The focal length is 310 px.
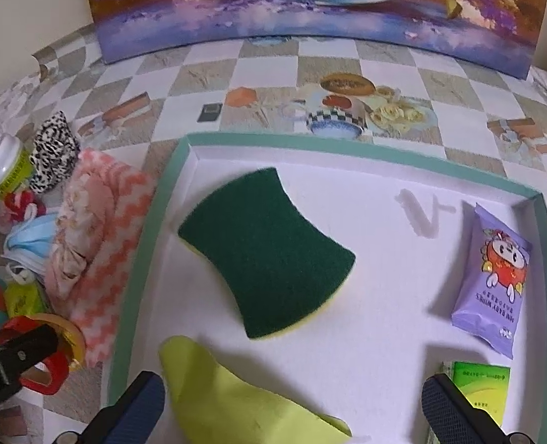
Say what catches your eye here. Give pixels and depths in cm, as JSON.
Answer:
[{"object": "coarse green-and-yellow sponge", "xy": [267, 251], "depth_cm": 17.5}, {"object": "limp lime cloth", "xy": [245, 427], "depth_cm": 12.3}]

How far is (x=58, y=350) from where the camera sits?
0.15 metres

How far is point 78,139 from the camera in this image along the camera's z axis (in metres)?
0.29

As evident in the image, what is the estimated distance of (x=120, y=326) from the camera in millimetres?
164

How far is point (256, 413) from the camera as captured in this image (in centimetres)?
12.6

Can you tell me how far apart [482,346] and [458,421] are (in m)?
0.14

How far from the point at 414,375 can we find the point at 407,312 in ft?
0.14

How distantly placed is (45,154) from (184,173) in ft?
0.49

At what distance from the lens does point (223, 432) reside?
128 millimetres

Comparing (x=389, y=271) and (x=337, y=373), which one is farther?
(x=389, y=271)

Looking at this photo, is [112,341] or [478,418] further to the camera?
[112,341]

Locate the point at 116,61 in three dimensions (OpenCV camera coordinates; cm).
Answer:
(-22.4, -24.3, 36.5)

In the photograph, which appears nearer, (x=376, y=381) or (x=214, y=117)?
(x=376, y=381)

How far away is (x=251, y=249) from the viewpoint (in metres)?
0.18

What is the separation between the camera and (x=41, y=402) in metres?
0.17

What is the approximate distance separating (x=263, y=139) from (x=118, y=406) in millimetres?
194

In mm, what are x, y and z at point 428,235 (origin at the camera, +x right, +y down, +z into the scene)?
(111, 6, 203)

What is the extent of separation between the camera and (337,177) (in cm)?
23.0
